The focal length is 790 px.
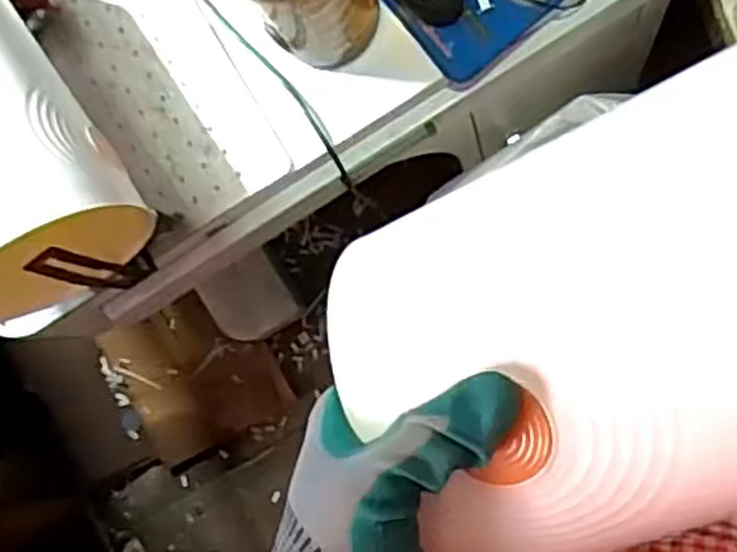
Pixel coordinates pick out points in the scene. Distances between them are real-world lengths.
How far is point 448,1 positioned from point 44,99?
0.352 m

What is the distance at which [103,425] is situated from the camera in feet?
5.095

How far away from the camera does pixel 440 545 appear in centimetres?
28.3

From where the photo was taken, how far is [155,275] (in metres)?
0.814

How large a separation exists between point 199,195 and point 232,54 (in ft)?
0.445

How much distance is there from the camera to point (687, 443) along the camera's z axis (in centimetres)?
23.3

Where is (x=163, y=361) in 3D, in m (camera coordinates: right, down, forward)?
(-0.383, 0.173, 1.569)

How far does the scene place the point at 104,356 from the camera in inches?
61.28

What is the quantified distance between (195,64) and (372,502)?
2.108 ft

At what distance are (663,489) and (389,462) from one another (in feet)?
0.298

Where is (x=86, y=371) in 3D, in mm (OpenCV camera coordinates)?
(-513, 187, 1538)

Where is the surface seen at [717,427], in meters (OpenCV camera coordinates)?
(0.109, 0.047, 0.229)

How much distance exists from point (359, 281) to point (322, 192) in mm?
524

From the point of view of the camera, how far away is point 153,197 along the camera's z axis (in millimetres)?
792

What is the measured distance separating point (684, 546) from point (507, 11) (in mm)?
569

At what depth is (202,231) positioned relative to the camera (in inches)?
31.50

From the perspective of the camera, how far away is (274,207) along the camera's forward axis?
2.681 feet

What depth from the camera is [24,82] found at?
2.024 ft
